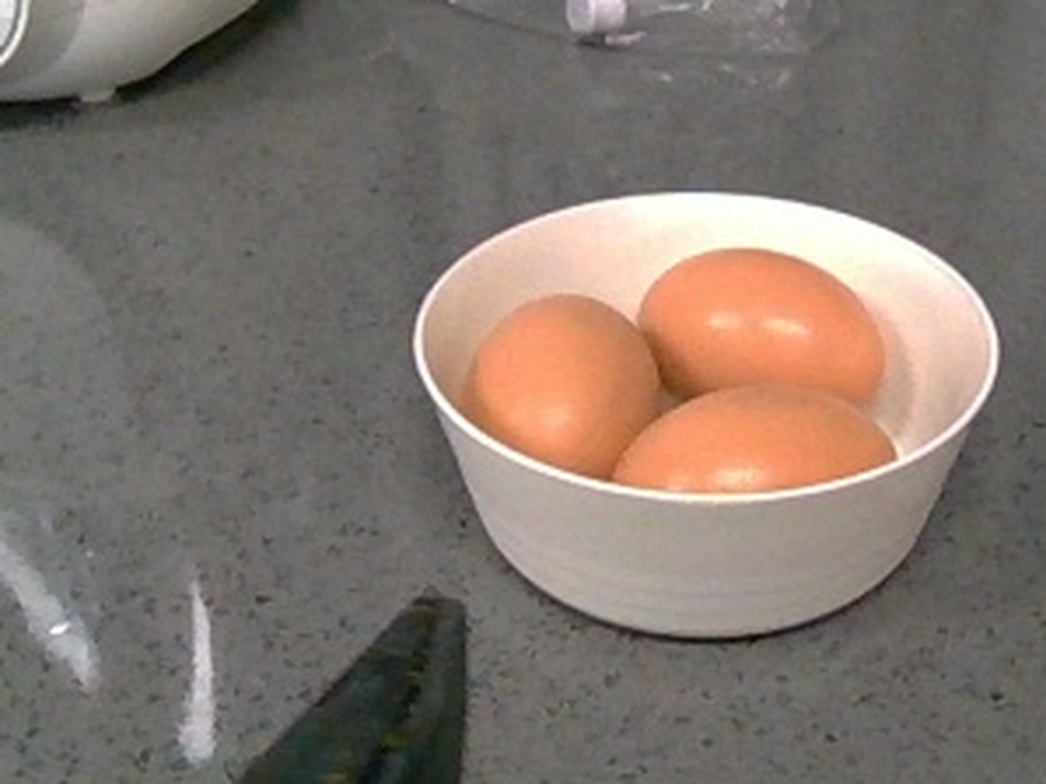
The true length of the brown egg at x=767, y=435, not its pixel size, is 1.9 inches.
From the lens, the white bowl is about 9.8 inches away.
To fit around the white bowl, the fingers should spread 4.3 inches.
